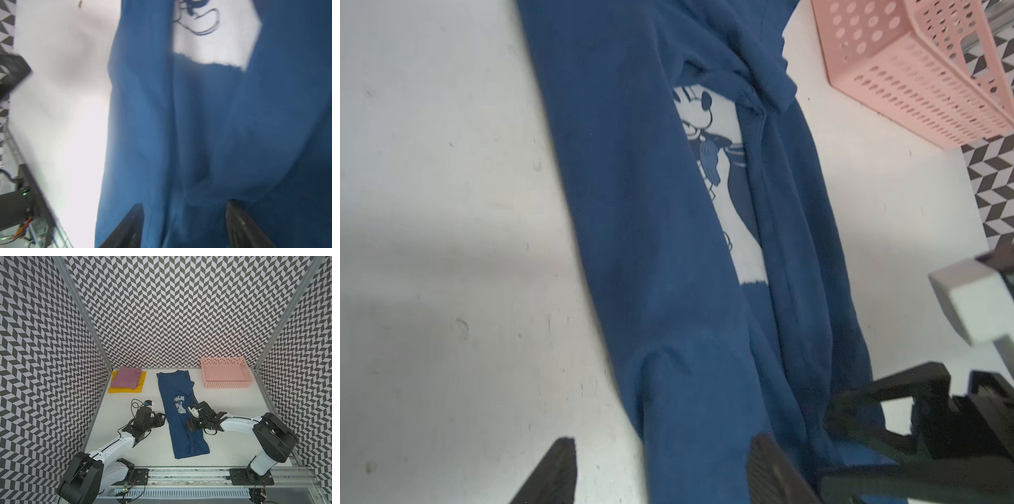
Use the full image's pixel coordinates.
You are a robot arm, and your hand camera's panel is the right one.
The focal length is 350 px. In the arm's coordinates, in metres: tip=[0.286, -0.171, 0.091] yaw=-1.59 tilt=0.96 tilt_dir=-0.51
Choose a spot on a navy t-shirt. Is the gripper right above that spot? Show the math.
Navy t-shirt: pixel (629, 123)
Spot straight below the gripper: (539, 410)
Error right in the picture ≈ 0.030 m
Error up in the picture ≈ 0.138 m
Picture right, in the arm's axes = (cos(yaw), sin(yaw)) = (cos(-1.59), sin(-1.59)) = (-0.019, -1.000)
Picture up, in the arm's axes = (-sin(yaw), cos(yaw)) = (1.000, -0.019)
Move = error right · picture right + error up · picture up = 0.030 · (-0.019, -1.000) + 0.138 · (1.000, -0.019) = (0.137, -0.033) m
Target = tip + move = (0.286, -0.171) + (0.137, -0.033) = (0.423, -0.204) m
Length of the move = √(0.137² + (-0.033)²) = 0.141 m
Lined up (within 0.02 m)? 0.141 ≥ 0.02, so no
